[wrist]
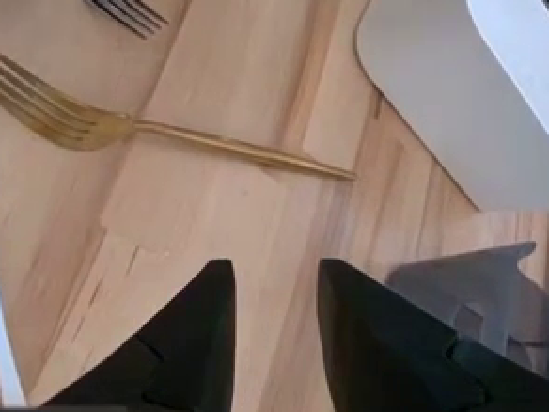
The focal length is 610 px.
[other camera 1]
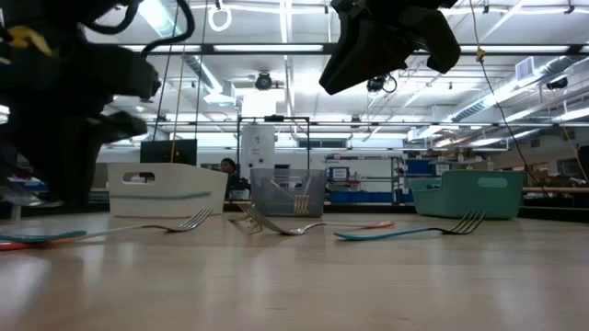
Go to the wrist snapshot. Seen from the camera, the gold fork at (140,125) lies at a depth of 26.7 cm.
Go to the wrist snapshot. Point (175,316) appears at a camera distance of 8.1 cm.
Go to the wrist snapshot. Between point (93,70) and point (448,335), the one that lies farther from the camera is point (93,70).
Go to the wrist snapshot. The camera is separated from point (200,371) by 6.7 cm.
